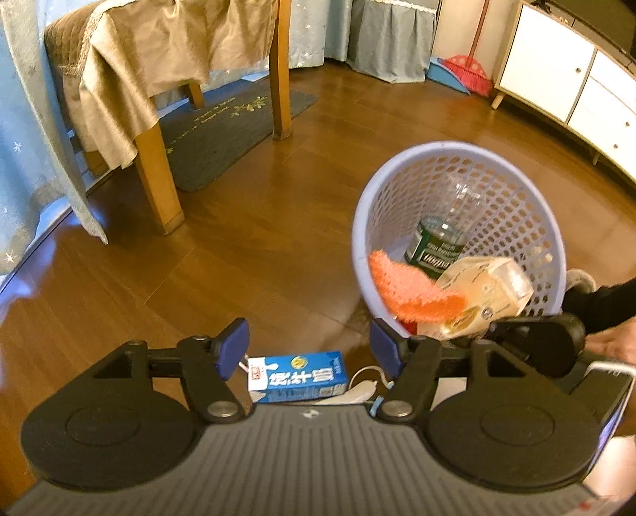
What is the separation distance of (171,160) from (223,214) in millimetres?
244

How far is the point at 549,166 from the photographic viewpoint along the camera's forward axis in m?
0.816

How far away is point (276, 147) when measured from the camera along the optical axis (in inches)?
26.57

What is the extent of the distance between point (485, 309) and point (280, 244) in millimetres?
353

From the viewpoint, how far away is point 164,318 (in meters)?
0.402

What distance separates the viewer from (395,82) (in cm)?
104.2

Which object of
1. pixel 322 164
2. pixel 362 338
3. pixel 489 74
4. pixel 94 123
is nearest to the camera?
pixel 94 123

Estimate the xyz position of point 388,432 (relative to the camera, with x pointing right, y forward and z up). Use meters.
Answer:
(0.016, 0.053, -0.038)

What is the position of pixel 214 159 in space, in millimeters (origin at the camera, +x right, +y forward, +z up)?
(-228, 631, 218)

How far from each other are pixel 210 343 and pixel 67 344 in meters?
0.461

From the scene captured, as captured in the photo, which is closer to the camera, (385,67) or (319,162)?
(319,162)

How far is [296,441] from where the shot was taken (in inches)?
1.99

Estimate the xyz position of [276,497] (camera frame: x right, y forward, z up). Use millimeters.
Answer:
(-6, 36, -40)

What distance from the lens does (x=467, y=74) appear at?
108.0 centimetres

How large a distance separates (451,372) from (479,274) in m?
0.183

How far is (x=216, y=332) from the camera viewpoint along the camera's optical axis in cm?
39.9

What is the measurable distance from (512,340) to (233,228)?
0.459 metres

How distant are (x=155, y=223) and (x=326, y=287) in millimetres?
347

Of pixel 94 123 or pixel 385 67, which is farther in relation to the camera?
pixel 385 67

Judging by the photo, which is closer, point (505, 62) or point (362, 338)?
point (362, 338)

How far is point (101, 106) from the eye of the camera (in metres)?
0.209

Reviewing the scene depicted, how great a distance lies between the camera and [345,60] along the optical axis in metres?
1.091

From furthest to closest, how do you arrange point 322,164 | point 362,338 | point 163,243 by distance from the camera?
point 322,164 > point 163,243 > point 362,338
